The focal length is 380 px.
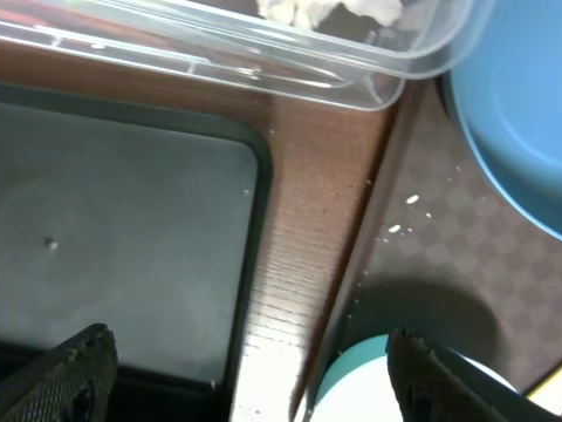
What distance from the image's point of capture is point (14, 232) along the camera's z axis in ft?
0.767

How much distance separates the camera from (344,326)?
0.241 metres

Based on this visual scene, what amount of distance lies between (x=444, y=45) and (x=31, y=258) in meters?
0.257

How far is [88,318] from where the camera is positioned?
9.49 inches

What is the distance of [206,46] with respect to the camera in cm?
22.0

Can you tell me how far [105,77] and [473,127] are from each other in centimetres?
21.8

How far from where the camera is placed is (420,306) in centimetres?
23.9

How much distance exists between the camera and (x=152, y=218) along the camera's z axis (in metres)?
0.233

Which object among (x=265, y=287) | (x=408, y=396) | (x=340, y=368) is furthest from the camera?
(x=265, y=287)

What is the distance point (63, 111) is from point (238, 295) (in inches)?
6.21

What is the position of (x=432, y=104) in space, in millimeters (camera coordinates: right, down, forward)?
(86, -61, 225)

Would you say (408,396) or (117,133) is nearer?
(408,396)

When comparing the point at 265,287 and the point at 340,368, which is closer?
the point at 340,368

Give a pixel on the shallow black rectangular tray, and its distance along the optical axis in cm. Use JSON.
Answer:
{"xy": [49, 223], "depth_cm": 23.3}

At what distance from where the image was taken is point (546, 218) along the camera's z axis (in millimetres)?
192

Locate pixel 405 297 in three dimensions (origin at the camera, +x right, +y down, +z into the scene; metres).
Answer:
(0.076, 0.053, 0.239)

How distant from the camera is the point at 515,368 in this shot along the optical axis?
0.244 metres

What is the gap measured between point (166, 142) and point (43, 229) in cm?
9.9
